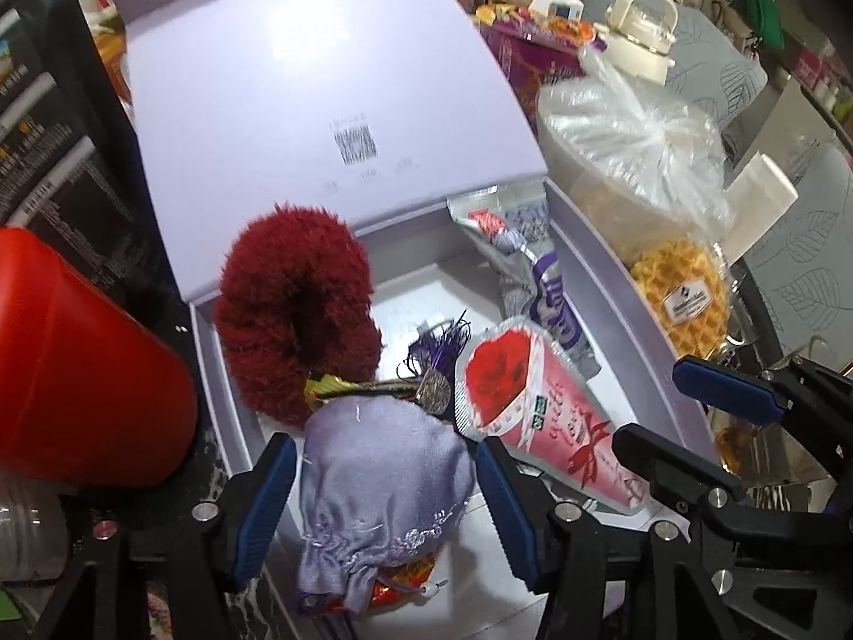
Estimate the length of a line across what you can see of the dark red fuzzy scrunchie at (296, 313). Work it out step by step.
Physical size ~ 6.7 cm
Edges: (216, 329), (371, 304)
Apparent size = sqrt((371 - 216)**2 + (329 - 304)**2) = 157 px
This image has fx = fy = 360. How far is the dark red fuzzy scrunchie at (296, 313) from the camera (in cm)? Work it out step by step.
Depth = focal length * physical size / apparent size = 360 * 6.7 / 157 = 15.4 cm
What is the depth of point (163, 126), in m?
0.14
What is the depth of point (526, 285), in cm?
17.4
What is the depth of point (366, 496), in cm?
10.1
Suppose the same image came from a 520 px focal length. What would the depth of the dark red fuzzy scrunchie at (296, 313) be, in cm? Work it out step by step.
Depth = focal length * physical size / apparent size = 520 * 6.7 / 157 = 22.2 cm
